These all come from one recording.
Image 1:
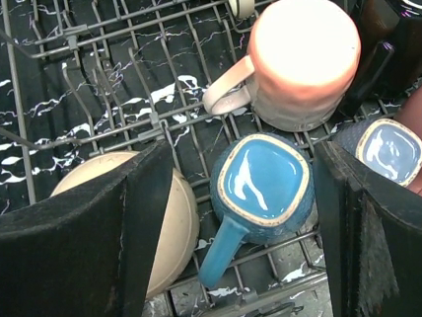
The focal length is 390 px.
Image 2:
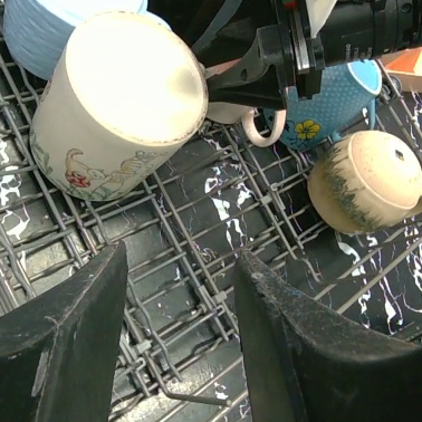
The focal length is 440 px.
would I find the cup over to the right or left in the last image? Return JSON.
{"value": "left"}

